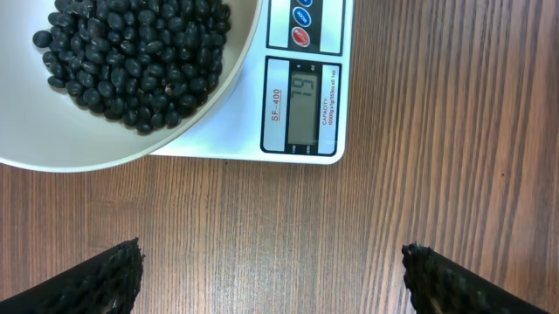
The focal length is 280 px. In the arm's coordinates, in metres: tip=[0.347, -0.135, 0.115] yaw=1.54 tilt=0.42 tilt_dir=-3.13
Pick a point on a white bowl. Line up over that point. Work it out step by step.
White bowl: pixel (58, 139)
Spot straight below the gripper: (282, 195)
Gap right in the picture ≈ -0.118 m
Gap up in the picture ≈ 0.041 m
Picture right, in the arm's axes = (cos(yaw), sin(yaw)) = (cos(1.54), sin(1.54)) = (0.031, 1.000)
Picture up, in the arm's axes = (-sin(yaw), cos(yaw)) = (-1.000, 0.031)
Move = gap right × picture right + gap up × picture up = -0.118 × (0.031, 1.000) + 0.041 × (-1.000, 0.031) = (-0.045, -0.117) m
New position = tip + move = (0.347, -0.135) + (-0.045, -0.117) = (0.302, -0.252) m
Distance to move = √((-0.045)² + (-0.117)²) = 0.125 m
Lined up already (within 0.02 m)? 0.125 ≥ 0.02, so no
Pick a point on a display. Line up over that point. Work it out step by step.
Display: pixel (301, 136)
Spot straight below the gripper: (282, 195)
Gap right in the picture ≈ 0.014 m
Gap up in the picture ≈ 0.045 m
Picture right, in the arm's axes = (cos(yaw), sin(yaw)) = (cos(1.54), sin(1.54)) = (0.031, 1.000)
Picture up, in the arm's axes = (-sin(yaw), cos(yaw)) = (-1.000, 0.031)
Move = gap right × picture right + gap up × picture up = 0.014 × (0.031, 1.000) + 0.045 × (-1.000, 0.031) = (-0.045, 0.015) m
New position = tip + move = (0.347, -0.135) + (-0.045, 0.015) = (0.302, -0.120) m
Distance to move = √((-0.045)² + 0.015²) = 0.047 m
Lined up already (within 0.02 m)? 0.047 ≥ 0.02, so no
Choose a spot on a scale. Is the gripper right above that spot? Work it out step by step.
Scale: pixel (278, 123)
Spot straight below the gripper: (282, 195)
Gap right in the picture ≈ -0.003 m
Gap up in the picture ≈ 0.055 m
Picture right, in the arm's axes = (cos(yaw), sin(yaw)) = (cos(1.54), sin(1.54)) = (0.031, 1.000)
Picture up, in the arm's axes = (-sin(yaw), cos(yaw)) = (-1.000, 0.031)
Move = gap right × picture right + gap up × picture up = -0.003 × (0.031, 1.000) + 0.055 × (-1.000, 0.031) = (-0.055, -0.001) m
New position = tip + move = (0.347, -0.135) + (-0.055, -0.001) = (0.292, -0.136) m
Distance to move = √((-0.055)² + (-0.001)²) = 0.055 m
Lined up (within 0.02 m)? 0.055 ≥ 0.02, so no
